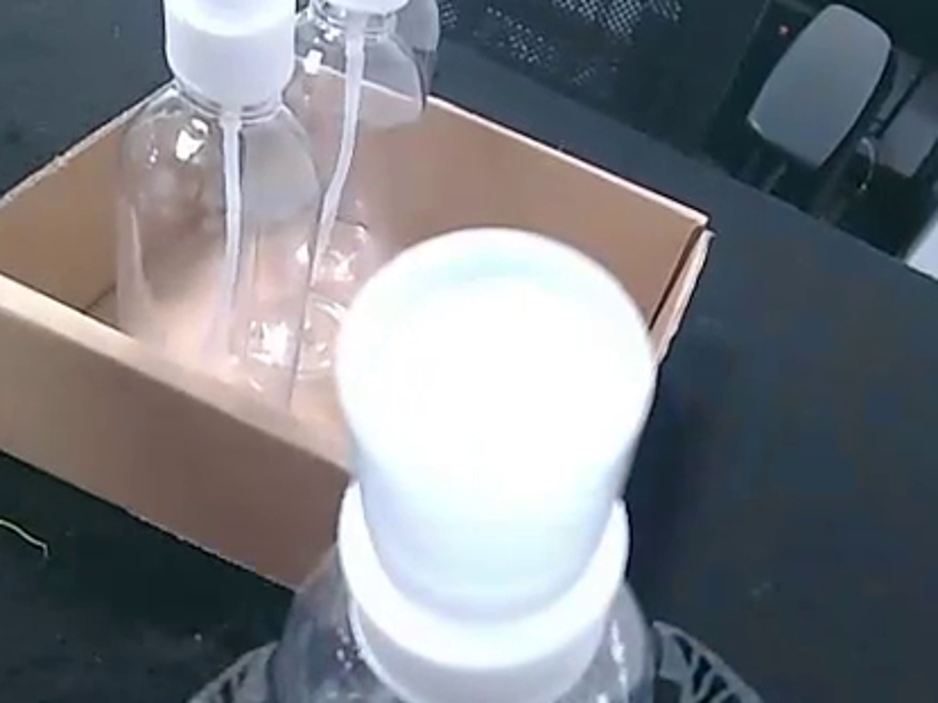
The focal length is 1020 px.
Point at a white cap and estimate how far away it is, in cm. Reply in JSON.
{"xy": [229, 10], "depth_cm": 17.7}
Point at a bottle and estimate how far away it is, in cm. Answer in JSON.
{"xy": [220, 195], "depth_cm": 20.9}
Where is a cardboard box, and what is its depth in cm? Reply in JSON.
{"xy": [240, 478], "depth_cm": 22.4}
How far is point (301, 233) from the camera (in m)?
0.23
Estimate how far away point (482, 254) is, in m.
0.08
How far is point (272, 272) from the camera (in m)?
0.23
